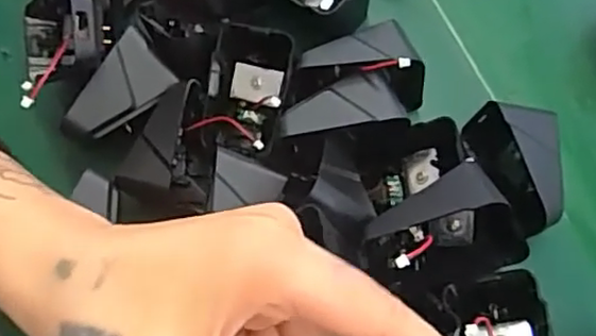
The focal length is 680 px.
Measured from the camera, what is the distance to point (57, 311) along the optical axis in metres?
0.206

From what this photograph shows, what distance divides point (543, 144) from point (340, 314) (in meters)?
0.190

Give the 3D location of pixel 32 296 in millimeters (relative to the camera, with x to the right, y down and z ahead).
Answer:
(-82, 39, 211)

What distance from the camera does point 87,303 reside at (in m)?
0.204

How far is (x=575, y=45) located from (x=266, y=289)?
29.3 centimetres

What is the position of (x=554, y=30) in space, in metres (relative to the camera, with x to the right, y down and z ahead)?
(0.154, -0.083, 0.407)

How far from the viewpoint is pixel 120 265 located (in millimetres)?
208

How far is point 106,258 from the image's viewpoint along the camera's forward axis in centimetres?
21.0

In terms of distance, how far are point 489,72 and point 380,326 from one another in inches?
9.86

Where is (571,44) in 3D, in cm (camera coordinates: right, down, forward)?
(16.3, -7.4, 40.3)

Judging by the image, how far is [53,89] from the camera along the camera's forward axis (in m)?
0.383

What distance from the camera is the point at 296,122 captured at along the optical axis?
34.4cm

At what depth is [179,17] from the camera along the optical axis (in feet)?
1.260

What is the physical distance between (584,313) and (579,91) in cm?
12.9

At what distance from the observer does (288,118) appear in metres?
0.347

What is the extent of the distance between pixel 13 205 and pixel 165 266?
7.0 cm

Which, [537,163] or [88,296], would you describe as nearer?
[88,296]

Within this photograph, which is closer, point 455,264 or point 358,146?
point 455,264

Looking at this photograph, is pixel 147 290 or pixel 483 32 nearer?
pixel 147 290

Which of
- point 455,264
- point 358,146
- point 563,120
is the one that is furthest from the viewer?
point 563,120

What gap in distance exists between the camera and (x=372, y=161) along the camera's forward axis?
1.192 ft

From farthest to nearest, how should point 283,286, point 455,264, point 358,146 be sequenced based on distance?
point 358,146
point 455,264
point 283,286
